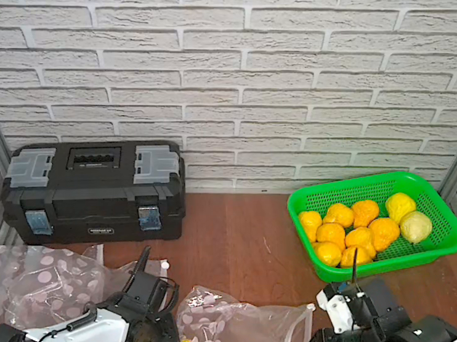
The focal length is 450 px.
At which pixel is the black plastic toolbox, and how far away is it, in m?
(98, 190), 0.992 m
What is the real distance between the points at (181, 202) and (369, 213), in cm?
47.3
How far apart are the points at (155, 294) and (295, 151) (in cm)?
60.4
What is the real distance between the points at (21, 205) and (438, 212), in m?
0.98
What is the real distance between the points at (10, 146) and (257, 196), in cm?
66.2
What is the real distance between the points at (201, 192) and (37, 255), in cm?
49.8
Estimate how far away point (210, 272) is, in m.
1.06
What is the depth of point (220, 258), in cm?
109.1
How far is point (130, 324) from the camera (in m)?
0.67
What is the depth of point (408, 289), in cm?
103.6
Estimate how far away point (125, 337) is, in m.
0.67
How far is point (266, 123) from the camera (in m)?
1.11
